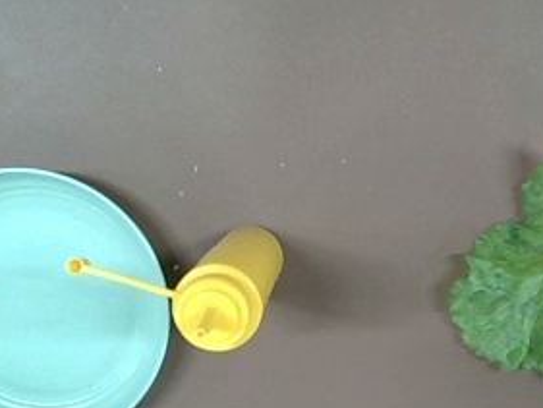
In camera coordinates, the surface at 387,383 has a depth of 54 centimeters.
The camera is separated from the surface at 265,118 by 52 centimeters.
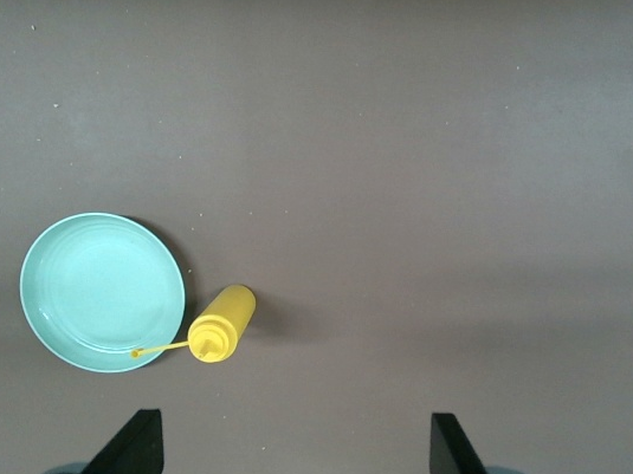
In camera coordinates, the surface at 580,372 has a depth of 57 centimeters.
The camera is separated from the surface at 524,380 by 58 centimeters.
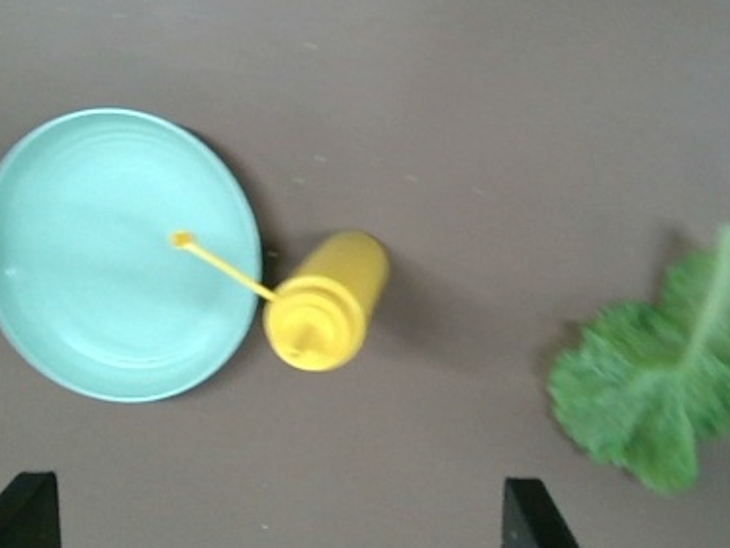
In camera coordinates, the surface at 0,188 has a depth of 50 centimeters.
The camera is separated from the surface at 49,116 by 51 centimeters.
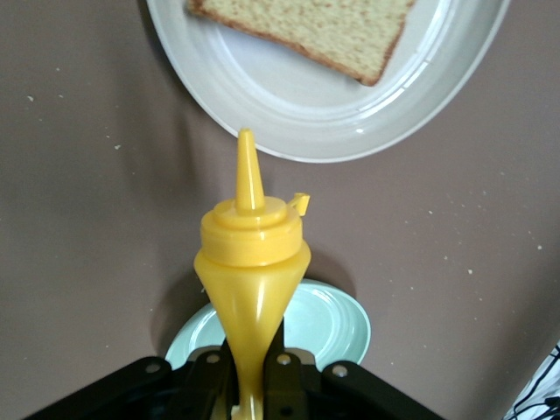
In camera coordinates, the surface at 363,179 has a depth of 27 centimeters.
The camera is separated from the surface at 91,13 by 17 centimeters.
